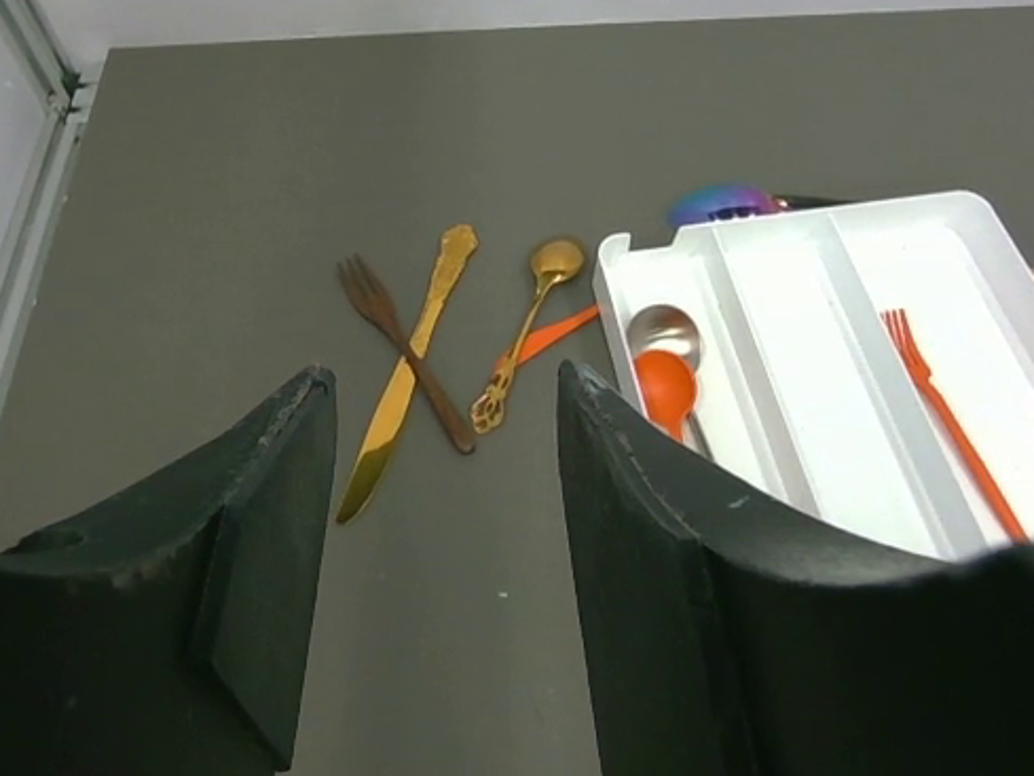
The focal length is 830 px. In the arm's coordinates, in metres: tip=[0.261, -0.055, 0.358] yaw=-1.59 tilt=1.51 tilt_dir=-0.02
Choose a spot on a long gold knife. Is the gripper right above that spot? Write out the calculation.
Long gold knife: at (457, 242)
Where the gripper would land: (464, 709)
Error right in the image ≈ -0.002 m
Error up in the image ≈ 0.297 m
Image right, in the arm's axes = (cos(yaw), sin(yaw)) = (cos(-1.59), sin(-1.59)) = (-0.019, -1.000)
Image up, in the arm's axes = (-sin(yaw), cos(yaw)) = (1.000, -0.019)
Move = error right × image right + error up × image up = -0.002 × (-0.019, -1.000) + 0.297 × (1.000, -0.019) = (0.297, -0.004) m
Goal = tip + move = (0.261, -0.055) + (0.297, -0.004) = (0.558, -0.059) m
Length of the move = √(0.297² + (-0.004)²) = 0.297 m
Lined up (within 0.02 m)? 0.297 ≥ 0.02, so no
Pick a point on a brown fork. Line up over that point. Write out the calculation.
Brown fork: at (368, 294)
Where the gripper would land: (464, 709)
Error right in the image ≈ -0.063 m
Error up in the image ≈ 0.255 m
Image right, in the arm's axes = (cos(yaw), sin(yaw)) = (cos(-1.59), sin(-1.59)) = (-0.019, -1.000)
Image up, in the arm's axes = (-sin(yaw), cos(yaw)) = (1.000, -0.019)
Move = error right × image right + error up × image up = -0.063 × (-0.019, -1.000) + 0.255 × (1.000, -0.019) = (0.256, 0.058) m
Goal = tip + move = (0.261, -0.055) + (0.256, 0.058) = (0.517, 0.003) m
Length of the move = √(0.256² + 0.058²) = 0.262 m
Lined up already (within 0.02 m)? 0.262 ≥ 0.02, so no
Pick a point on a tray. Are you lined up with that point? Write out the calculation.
Tray: at (810, 411)
Where the gripper would land: (464, 709)
Error right in the image ≈ 0.214 m
Error up in the image ≈ 0.163 m
Image right, in the arm's axes = (cos(yaw), sin(yaw)) = (cos(-1.59), sin(-1.59)) = (-0.019, -1.000)
Image up, in the arm's axes = (-sin(yaw), cos(yaw)) = (1.000, -0.019)
Move = error right × image right + error up × image up = 0.214 × (-0.019, -1.000) + 0.163 × (1.000, -0.019) = (0.159, -0.217) m
Goal = tip + move = (0.261, -0.055) + (0.159, -0.217) = (0.420, -0.272) m
Length of the move = √(0.159² + (-0.217)²) = 0.269 m
Lined up (within 0.02 m)? 0.269 ≥ 0.02, so no
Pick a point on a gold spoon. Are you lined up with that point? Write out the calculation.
Gold spoon: at (557, 259)
Where the gripper would land: (464, 709)
Error right in the image ≈ 0.067 m
Error up in the image ≈ 0.277 m
Image right, in the arm's axes = (cos(yaw), sin(yaw)) = (cos(-1.59), sin(-1.59)) = (-0.019, -1.000)
Image up, in the arm's axes = (-sin(yaw), cos(yaw)) = (1.000, -0.019)
Move = error right × image right + error up × image up = 0.067 × (-0.019, -1.000) + 0.277 × (1.000, -0.019) = (0.276, -0.072) m
Goal = tip + move = (0.261, -0.055) + (0.276, -0.072) = (0.537, -0.127) m
Length of the move = √(0.276² + (-0.072)²) = 0.285 m
Lined up (within 0.02 m)? 0.285 ≥ 0.02, so no
